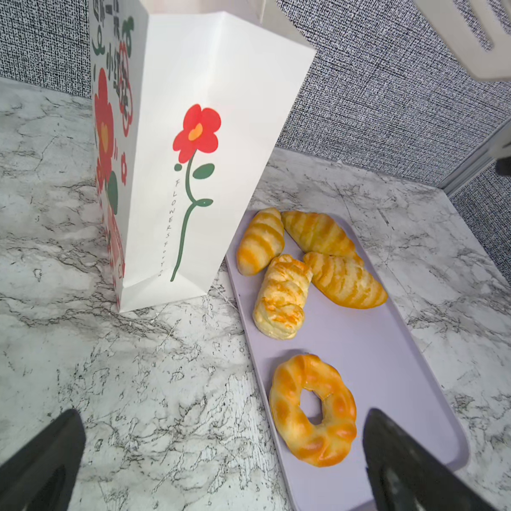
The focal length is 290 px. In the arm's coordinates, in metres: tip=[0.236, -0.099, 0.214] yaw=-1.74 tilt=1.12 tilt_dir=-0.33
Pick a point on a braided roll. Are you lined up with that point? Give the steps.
Braided roll: at (282, 296)
Spot straight below the gripper: (143, 462)
Gap right in the picture ≈ 0.139 m
Gap up in the picture ≈ 0.159 m
Picture right, in the arm's axes = (cos(yaw), sin(yaw)) = (cos(-1.74), sin(-1.74)) = (-0.168, -0.986)
Picture up, in the arm's axes = (-sin(yaw), cos(yaw)) = (0.986, -0.168)
Move = gap right * picture right + gap up * picture up = 0.139 * (-0.168, -0.986) + 0.159 * (0.986, -0.168) = (0.133, -0.164) m
Goal = tip + move = (0.236, -0.099) + (0.133, -0.164) = (0.369, -0.263) m
Length of the move = sqrt(0.133^2 + (-0.164)^2) = 0.211 m
Lined up (within 0.02 m)? 0.211 >= 0.02, so no
